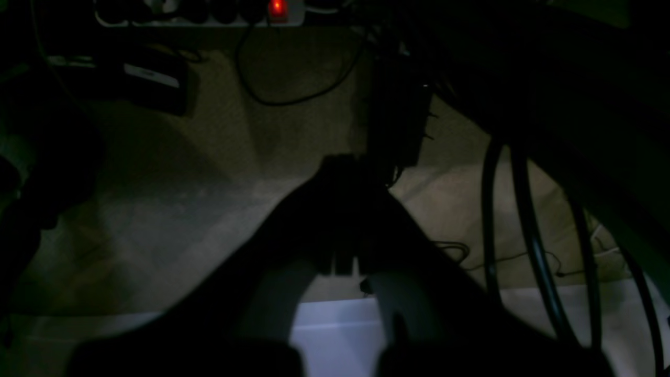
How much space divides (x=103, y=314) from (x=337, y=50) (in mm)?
1302

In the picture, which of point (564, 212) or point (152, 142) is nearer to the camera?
point (152, 142)

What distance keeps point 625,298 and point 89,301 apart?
84.82 inches

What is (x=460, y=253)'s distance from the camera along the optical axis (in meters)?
1.015

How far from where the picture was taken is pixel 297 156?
0.702m

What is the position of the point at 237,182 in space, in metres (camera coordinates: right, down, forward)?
(-0.269, -0.024, 0.746)

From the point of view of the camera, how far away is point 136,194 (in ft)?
2.487

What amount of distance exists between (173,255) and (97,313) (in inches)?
19.98

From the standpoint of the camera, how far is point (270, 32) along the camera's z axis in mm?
527

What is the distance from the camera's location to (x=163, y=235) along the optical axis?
2.824 ft

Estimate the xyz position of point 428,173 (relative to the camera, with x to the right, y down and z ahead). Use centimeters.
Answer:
(24.5, -5.0, 79.1)

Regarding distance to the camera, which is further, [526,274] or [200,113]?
[526,274]

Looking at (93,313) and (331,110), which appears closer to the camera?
(331,110)

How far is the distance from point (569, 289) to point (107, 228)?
5.748ft

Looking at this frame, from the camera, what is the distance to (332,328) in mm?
1116

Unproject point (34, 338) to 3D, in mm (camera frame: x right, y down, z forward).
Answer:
(-1112, 534, 1003)

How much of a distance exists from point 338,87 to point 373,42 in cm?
11.7

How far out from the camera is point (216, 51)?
543mm

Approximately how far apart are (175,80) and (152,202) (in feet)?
1.276

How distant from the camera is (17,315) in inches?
41.46

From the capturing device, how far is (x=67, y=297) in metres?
1.039
